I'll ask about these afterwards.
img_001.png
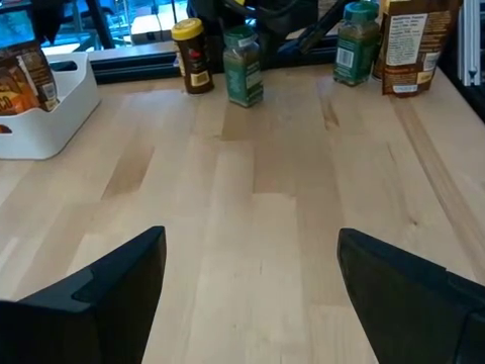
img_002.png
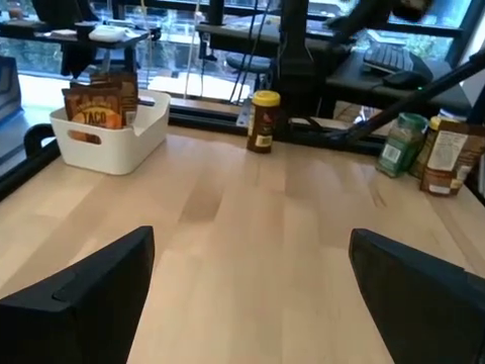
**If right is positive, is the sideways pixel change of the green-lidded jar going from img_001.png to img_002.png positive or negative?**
positive

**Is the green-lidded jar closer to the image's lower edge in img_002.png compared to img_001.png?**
yes

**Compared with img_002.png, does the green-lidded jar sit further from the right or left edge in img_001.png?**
right

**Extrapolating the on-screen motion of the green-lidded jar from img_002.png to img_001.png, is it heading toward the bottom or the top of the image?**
the top

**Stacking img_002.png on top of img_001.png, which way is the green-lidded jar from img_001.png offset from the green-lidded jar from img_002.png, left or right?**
left

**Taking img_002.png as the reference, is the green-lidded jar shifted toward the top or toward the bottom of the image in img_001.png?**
toward the top

